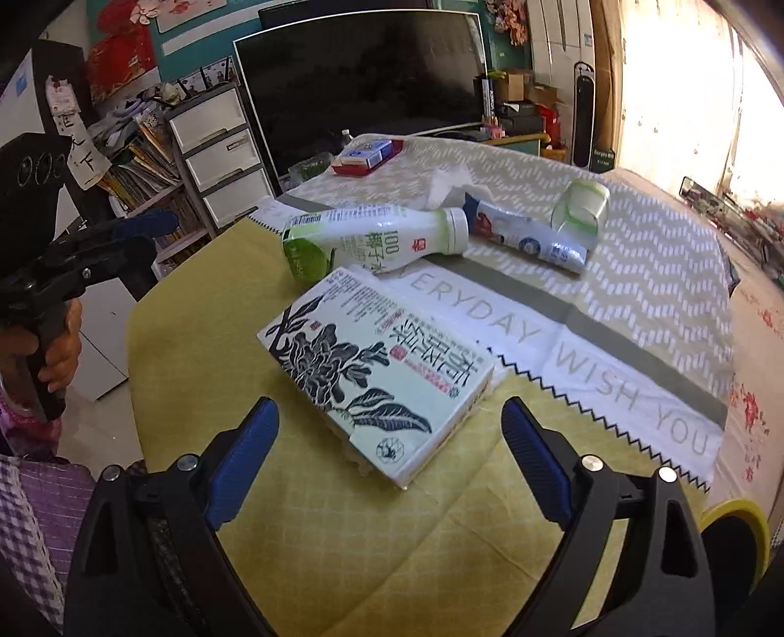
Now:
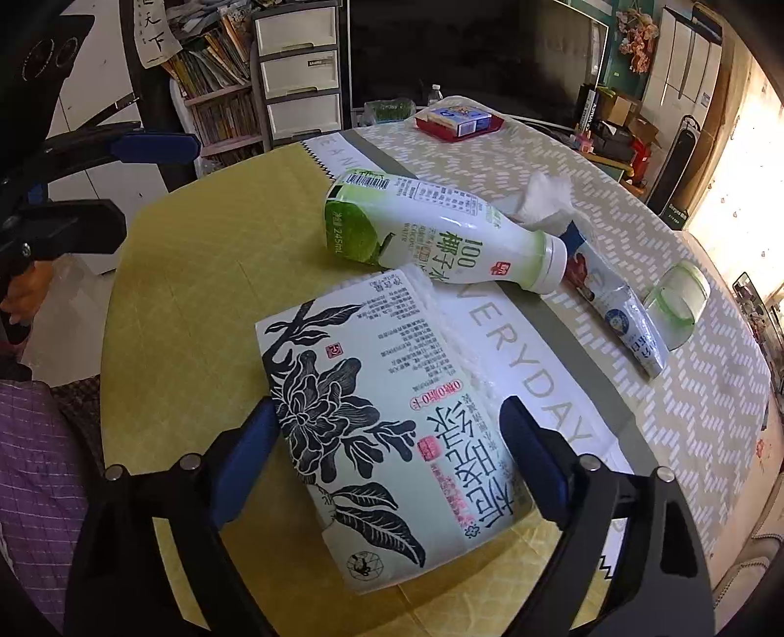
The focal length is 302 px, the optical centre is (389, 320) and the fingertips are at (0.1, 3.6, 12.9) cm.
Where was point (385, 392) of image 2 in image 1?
[356, 333]
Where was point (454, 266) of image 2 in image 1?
[385, 255]
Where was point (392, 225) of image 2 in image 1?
[332, 242]
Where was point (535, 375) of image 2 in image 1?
[475, 306]
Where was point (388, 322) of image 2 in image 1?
[344, 296]
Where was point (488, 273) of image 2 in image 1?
[412, 251]
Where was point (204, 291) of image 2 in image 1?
[208, 340]
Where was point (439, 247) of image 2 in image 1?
[369, 246]
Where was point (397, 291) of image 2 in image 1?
[343, 278]
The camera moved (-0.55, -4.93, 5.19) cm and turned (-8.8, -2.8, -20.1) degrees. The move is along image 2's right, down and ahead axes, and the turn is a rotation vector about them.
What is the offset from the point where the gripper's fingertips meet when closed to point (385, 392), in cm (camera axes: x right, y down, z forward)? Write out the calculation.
Same point in image 1: (356, 333)
Lens distortion: small
Without the rotation = (356, 333) rotated by (8.8, 2.8, 20.1) degrees = (376, 278)
Shift in y = 278 - 392 = -114 px
Pixels from centre = 278 - 320 = -42 px
Depth = (focal length * move down - pixels from centre * move ahead) / shift = (302 * (-4.93) - (-42) * 5.19) / (-114) = (-1488.86 - (-217.98)) / (-114) = -1270.88 / (-114) = 11.1 cm
Right of the camera = (x - centre x) * depth / focal length = (385 - 389) * 11.1 / 302 = -0.1 cm
Down from the camera = (y - centre y) * depth / focal length = (392 - 320) * 11.1 / 302 = 2.6 cm
Offset = (right, down, depth) - fingertips = (-0.1, 2.6, 11.1) - (0.1, 3.6, 12.9) = (-0.2, -1.0, -1.8) cm
Is that point where the fingertips would close? maybe
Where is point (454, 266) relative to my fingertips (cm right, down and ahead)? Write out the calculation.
Same point in image 1: (385, 255)
Lens distortion: small
Without the rotation = (385, 255) rotated by (8.8, 2.8, 20.1) degrees = (432, 211)
Shift in y = 211 - 266 = -55 px
Pixels from centre = 211 - 320 = -109 px
Depth = (focal length * move down - pixels from centre * move ahead) / shift = (302 * (-4.93) - (-109) * 5.19) / (-55) = (-1488.86 - (-565.71)) / (-55) = -923.15 / (-55) = 16.8 cm
Right of the camera ~ 3.8 cm
Down from the camera ~ -3.1 cm
Offset = (right, down, depth) - fingertips = (3.8, -3.1, 16.8) - (0.1, 3.6, 12.9) = (3.7, -6.7, 3.9) cm
Is that point where the fingertips would close? no
